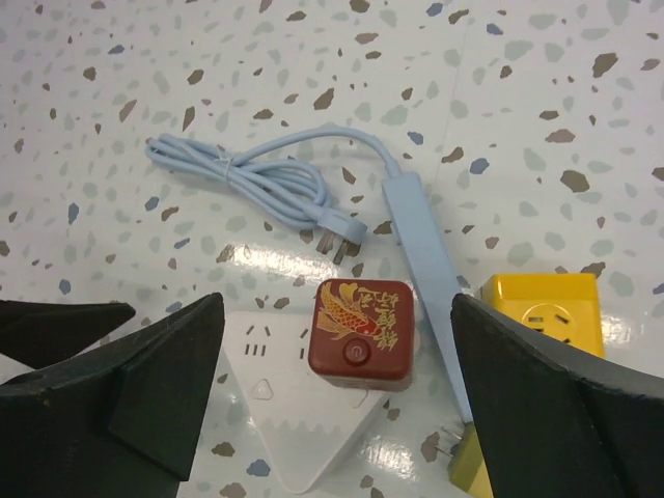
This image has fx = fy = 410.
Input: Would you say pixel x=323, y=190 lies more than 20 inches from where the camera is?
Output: no
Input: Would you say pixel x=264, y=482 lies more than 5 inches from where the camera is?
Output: yes
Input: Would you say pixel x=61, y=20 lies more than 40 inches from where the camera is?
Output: no
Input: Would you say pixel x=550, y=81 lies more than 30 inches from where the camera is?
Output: no
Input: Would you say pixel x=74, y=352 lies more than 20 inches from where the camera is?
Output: no
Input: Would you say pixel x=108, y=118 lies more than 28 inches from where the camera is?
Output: no
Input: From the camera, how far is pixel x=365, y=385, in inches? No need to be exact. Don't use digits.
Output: ten inches
